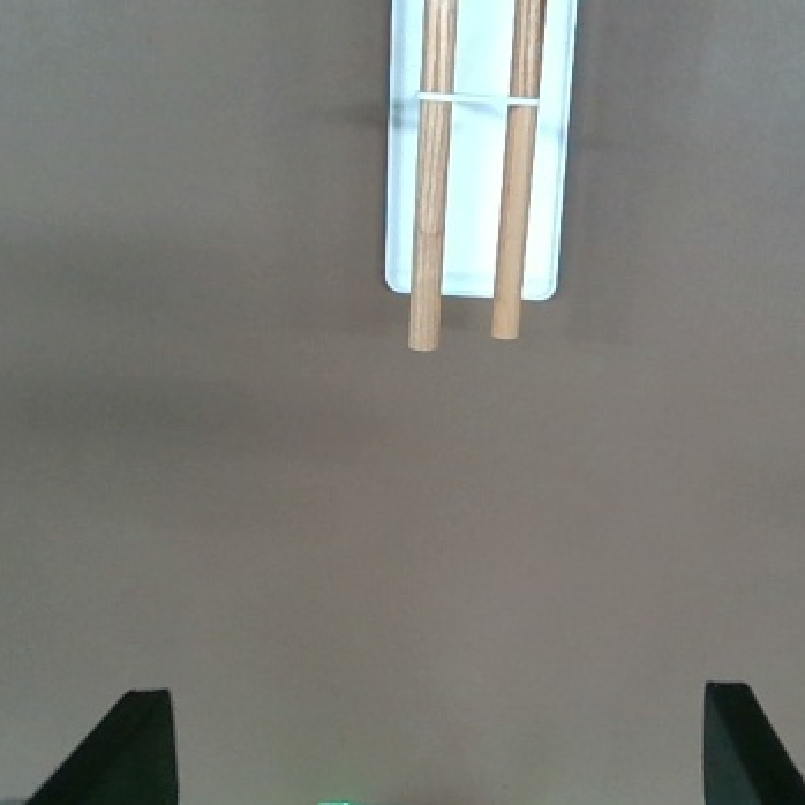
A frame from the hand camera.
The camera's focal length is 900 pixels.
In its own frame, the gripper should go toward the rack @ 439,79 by 1.7 cm left and 16.8 cm up.
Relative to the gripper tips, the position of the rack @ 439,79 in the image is higher.
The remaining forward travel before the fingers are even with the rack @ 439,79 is 24.8 cm.
